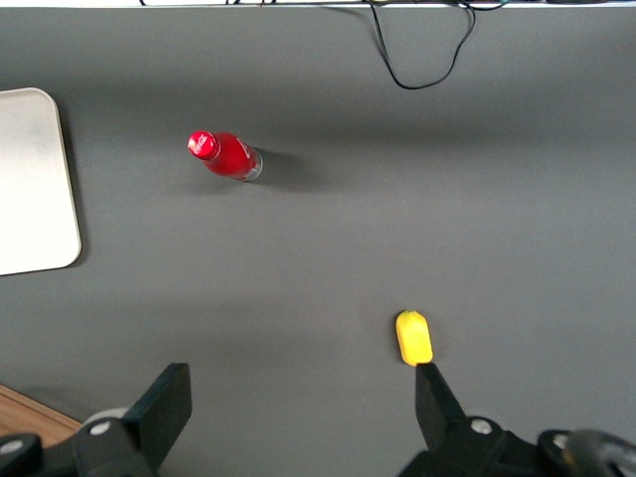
Query: How far is the spot at pixel (116, 178) from where the picture was taken? Report lengths in inches. Return JSON.
Result: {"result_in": 24}
Query: How far is the spot at pixel (69, 220) from me, looking through this camera? Report lengths in inches. Return JSON.
Result: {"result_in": 24}
Query: What is the distance between the camera and the spot at pixel (494, 81)? Report lengths in inches. Return JSON.
Result: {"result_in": 23}
Query: distance camera the spot at pixel (272, 437)
Report lengths in inches. Return JSON.
Result: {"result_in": 25}
Query: Is the spot at pixel (268, 426) less than 40 in out from the lens? Return JSON.
Result: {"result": true}
Query: I need to know: is the spot at pixel (316, 120) over 42 in from the camera? Return JSON.
Result: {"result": false}
Query: Taking 10 in as the threshold, is the spot at pixel (179, 229) beyond it from the camera? Return JSON.
Result: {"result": true}
Query: How far does the spot at pixel (179, 229) sit from the spot at pixel (116, 178)? Report lengths in inches. Return JSON.
Result: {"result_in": 5}
